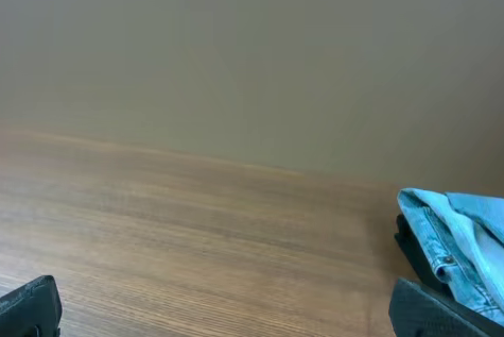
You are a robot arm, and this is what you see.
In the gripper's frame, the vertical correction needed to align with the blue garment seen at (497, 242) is 14cm down.
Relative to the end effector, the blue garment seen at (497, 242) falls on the right.
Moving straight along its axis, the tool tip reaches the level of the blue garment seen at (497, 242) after 21cm.
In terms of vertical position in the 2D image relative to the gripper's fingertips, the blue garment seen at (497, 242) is further up.
